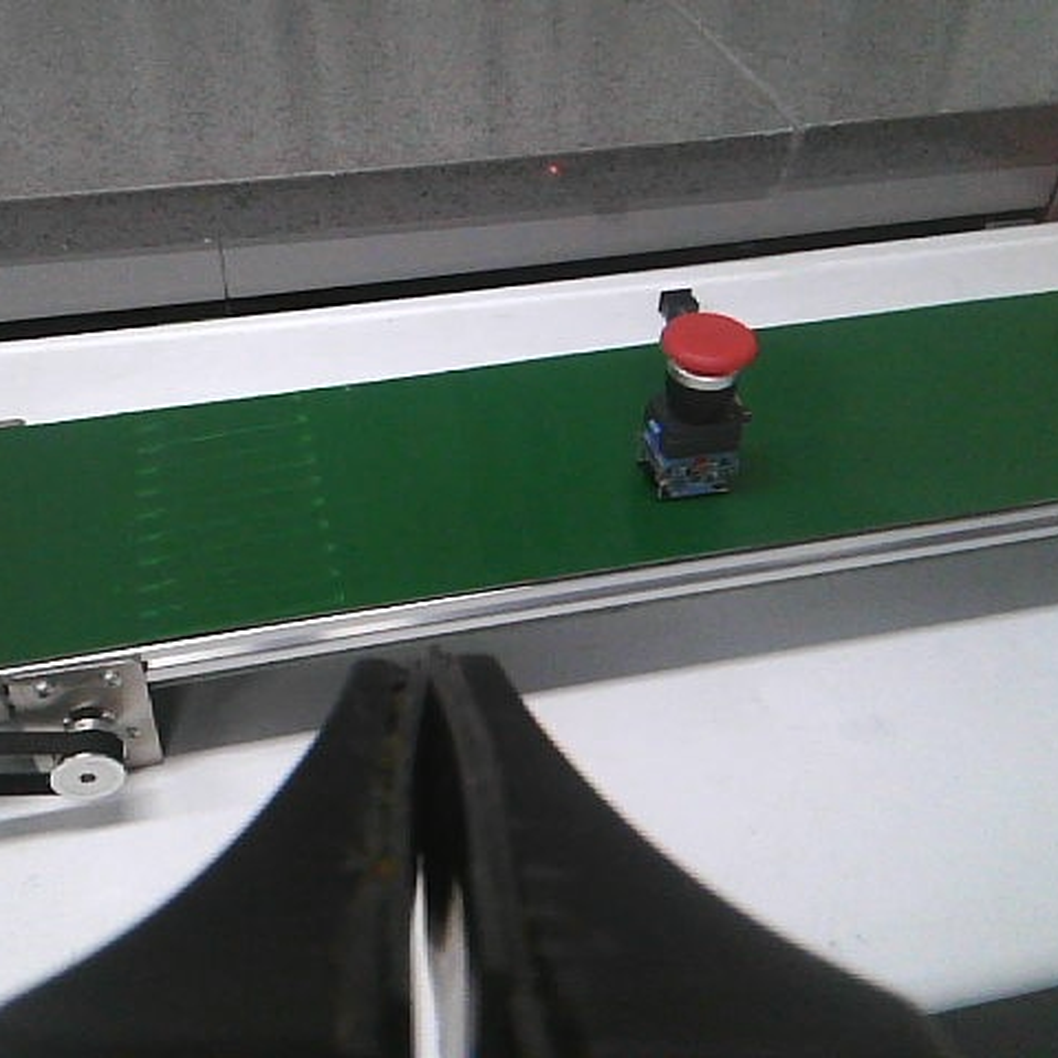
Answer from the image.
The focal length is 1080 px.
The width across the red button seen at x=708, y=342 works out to 4 centimetres.
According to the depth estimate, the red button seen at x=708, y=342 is 43 centimetres from the camera.
